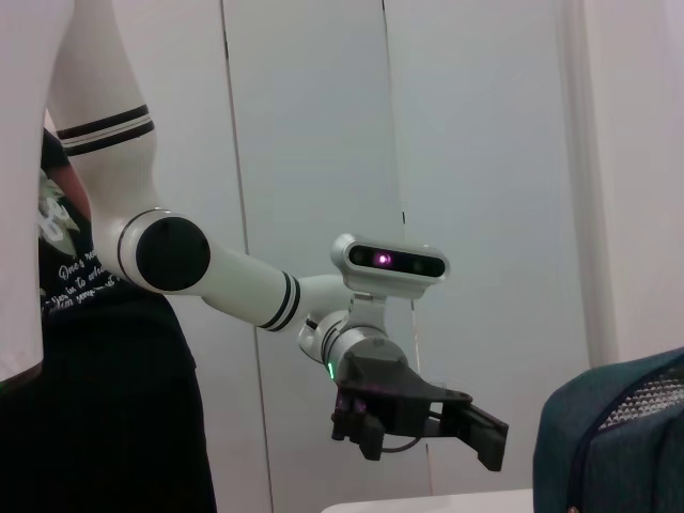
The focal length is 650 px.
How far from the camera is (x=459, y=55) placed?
146.6 cm

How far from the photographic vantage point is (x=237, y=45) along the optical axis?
157.1cm

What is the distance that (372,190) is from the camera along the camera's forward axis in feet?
5.037

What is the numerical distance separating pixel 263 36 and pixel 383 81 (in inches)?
12.23

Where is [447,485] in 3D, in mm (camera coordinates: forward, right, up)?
(1564, 235, -546)

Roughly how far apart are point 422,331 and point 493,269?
0.219m

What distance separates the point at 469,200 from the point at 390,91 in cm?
31.6

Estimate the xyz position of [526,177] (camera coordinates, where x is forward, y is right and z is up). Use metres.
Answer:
(1.454, 0.396, 0.180)

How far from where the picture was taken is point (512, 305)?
148.0cm

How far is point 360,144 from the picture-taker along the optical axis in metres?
1.537

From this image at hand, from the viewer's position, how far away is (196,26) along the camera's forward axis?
158.1cm

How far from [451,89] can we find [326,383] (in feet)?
2.469

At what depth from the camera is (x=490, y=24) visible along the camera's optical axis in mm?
1440

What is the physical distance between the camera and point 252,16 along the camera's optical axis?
1.557 meters

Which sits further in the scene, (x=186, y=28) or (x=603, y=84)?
(x=186, y=28)

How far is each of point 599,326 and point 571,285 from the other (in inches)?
4.35

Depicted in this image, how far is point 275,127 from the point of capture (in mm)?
1570

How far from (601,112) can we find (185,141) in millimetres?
952

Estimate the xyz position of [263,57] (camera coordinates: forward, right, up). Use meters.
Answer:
(1.564, -0.206, 0.485)

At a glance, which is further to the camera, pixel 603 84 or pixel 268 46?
pixel 268 46
